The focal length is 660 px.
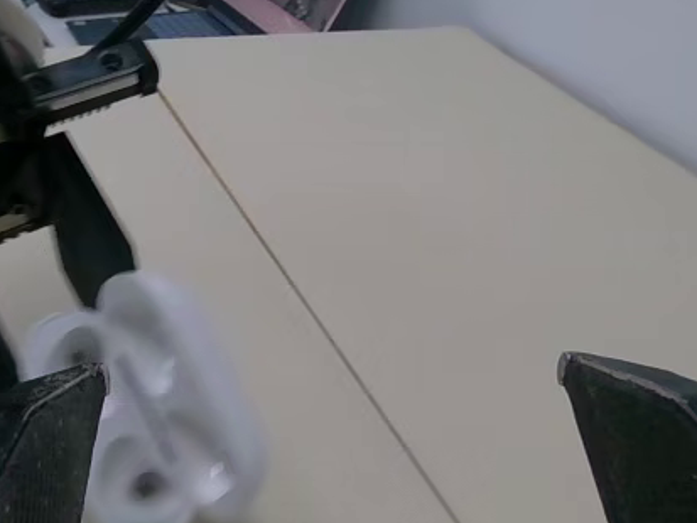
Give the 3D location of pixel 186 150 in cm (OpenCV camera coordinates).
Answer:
(-12.2, -8.3, 49.6)

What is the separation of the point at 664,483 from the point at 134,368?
9.0cm

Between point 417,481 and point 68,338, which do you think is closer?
point 68,338

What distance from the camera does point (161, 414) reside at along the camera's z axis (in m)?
0.120

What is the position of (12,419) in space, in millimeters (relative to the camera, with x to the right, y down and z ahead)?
(-38, 18, 70)

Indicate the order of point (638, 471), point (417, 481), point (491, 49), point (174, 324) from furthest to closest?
point (491, 49), point (417, 481), point (174, 324), point (638, 471)

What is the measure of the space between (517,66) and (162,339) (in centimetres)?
73.0

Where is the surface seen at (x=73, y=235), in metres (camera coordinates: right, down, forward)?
(-0.071, -0.007, 0.165)

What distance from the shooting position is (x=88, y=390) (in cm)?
9.1

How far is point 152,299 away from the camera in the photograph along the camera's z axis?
0.406 ft

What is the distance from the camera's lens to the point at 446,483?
0.306m

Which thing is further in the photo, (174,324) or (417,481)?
(417,481)

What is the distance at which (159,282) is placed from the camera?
12.5 cm

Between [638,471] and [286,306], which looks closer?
[638,471]

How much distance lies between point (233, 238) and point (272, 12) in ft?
2.482

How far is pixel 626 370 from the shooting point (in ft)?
0.291

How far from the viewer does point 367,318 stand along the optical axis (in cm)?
38.8

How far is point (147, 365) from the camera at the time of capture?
12.3cm

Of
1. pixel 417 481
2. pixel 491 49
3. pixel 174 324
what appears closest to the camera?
pixel 174 324

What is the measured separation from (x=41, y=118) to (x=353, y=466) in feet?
0.688

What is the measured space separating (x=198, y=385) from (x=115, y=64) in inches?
3.87

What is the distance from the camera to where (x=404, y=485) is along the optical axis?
0.301 m

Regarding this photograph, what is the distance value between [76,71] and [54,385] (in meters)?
0.110
